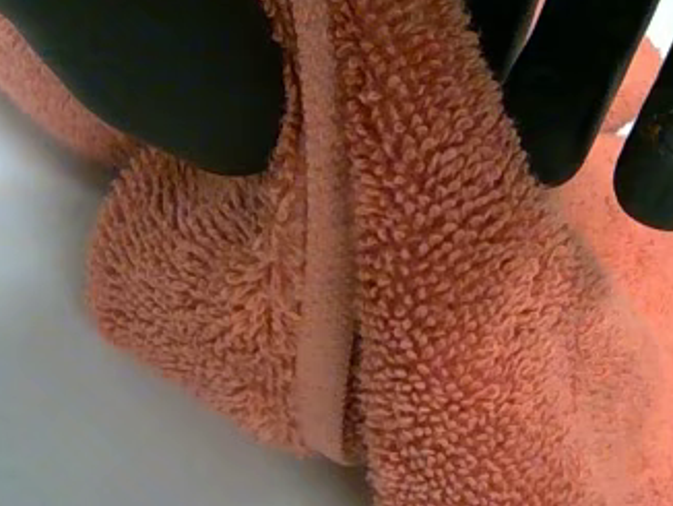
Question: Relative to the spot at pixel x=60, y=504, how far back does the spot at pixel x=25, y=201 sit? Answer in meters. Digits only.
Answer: 0.023

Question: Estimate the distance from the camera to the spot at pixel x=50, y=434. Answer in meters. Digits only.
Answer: 0.140

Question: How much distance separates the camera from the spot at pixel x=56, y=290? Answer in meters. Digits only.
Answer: 0.152

